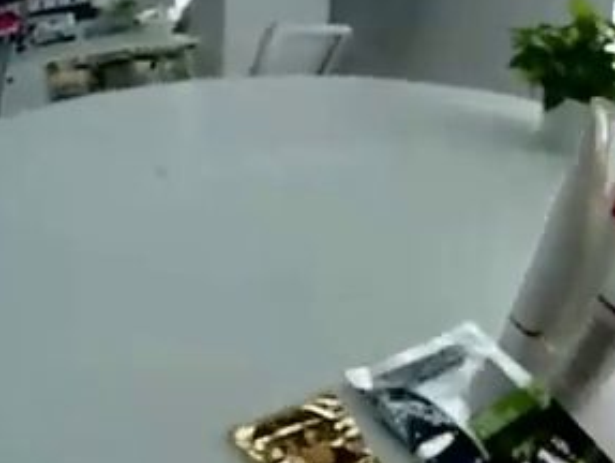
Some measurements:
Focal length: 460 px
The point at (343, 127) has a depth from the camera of 74.5 centimetres.
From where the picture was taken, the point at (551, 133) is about 91.2 centimetres away.
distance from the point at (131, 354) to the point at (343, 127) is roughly 56.9 centimetres
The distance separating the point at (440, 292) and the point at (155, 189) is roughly 31.0 centimetres.
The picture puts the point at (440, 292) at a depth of 35.3 centimetres.
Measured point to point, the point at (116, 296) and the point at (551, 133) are 95.6 centimetres apart.
